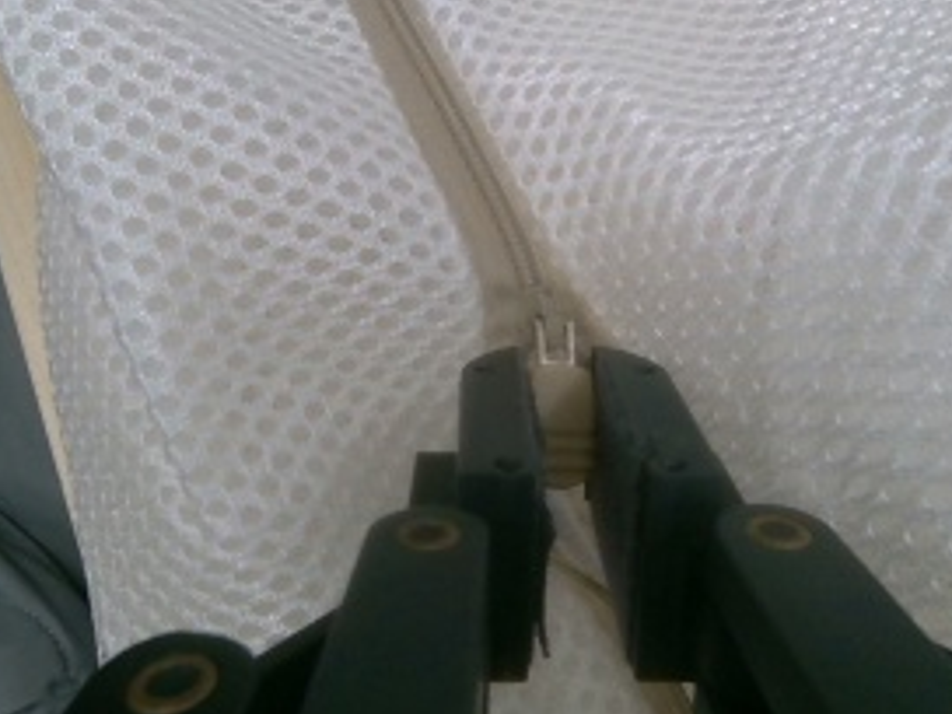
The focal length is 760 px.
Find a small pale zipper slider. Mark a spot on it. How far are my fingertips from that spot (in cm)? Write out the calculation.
Where the fingertips would meet: at (544, 415), depth ~ 11.2 cm
Small pale zipper slider: at (561, 379), depth ~ 9.7 cm
Ahead = object depth - fingertip depth = 9.7 - 11.2 = -1.5 cm
Right of the fingertips ~ 0.1 cm
Down from the fingertips ~ -0.6 cm
Total distance = sqrt(ahead**2 + right**2 + down**2) = sqrt((-1.5)**2 + 0.1**2 + (-0.6)**2) = 1.6 cm
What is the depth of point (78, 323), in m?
0.094
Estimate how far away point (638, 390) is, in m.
0.089
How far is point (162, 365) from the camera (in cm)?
9.1
